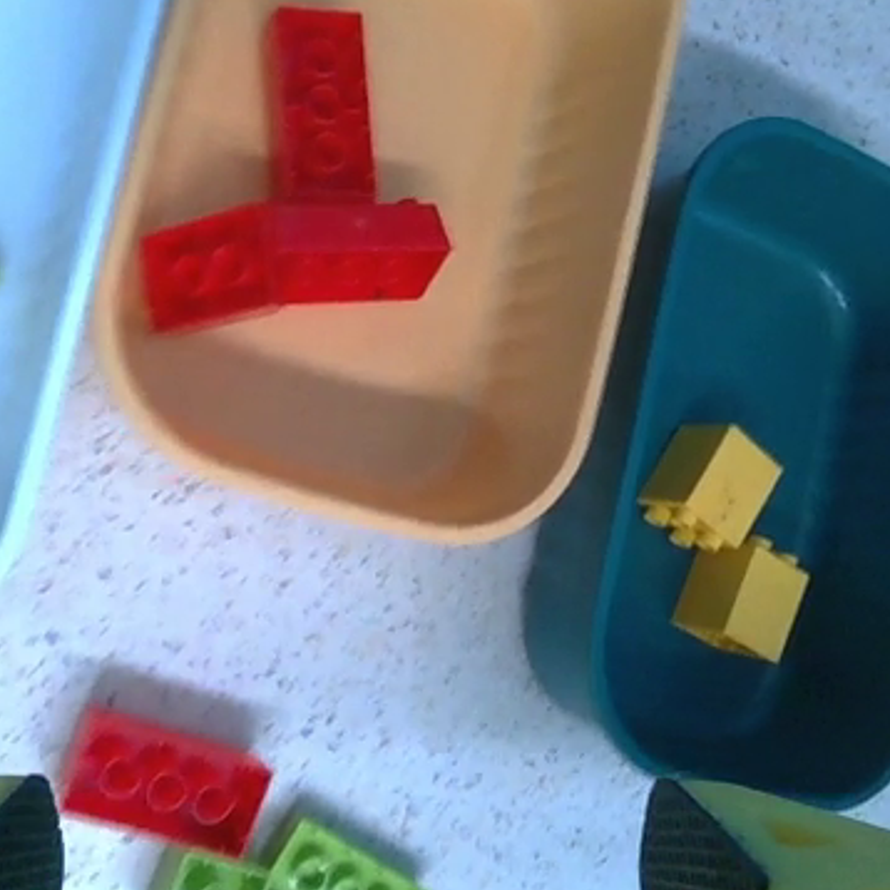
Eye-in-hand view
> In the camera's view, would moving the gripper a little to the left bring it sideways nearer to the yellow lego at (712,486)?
no
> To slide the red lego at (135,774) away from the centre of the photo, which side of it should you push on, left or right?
right
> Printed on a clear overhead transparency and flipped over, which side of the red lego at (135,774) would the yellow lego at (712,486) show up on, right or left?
left
